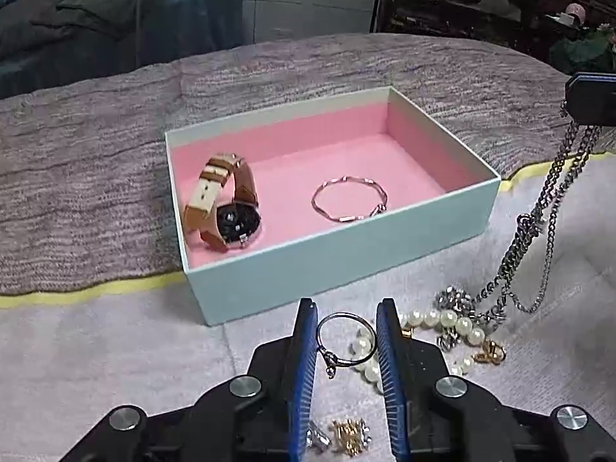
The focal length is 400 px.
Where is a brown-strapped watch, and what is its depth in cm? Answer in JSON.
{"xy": [228, 217], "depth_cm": 26.9}
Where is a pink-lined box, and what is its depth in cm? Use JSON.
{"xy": [376, 134], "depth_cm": 37.0}
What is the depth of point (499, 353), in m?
0.20
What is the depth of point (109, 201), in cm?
28.7
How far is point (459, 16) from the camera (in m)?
0.84
